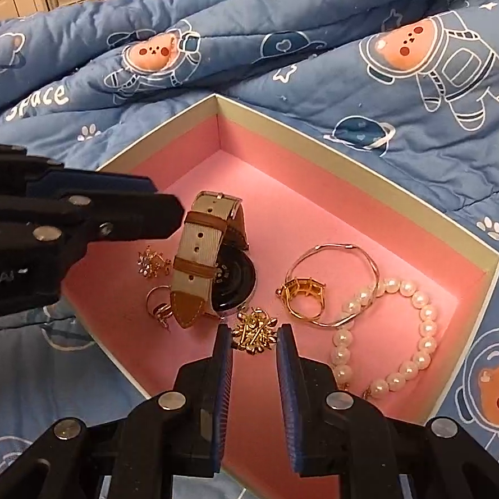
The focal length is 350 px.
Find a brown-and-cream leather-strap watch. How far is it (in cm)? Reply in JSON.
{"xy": [214, 220], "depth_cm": 14.1}
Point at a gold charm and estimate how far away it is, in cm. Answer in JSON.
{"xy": [254, 332], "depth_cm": 13.0}
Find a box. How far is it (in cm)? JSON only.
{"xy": [304, 192], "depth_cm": 22.0}
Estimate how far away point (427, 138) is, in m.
0.221
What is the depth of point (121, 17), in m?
0.240
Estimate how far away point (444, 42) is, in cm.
17.3
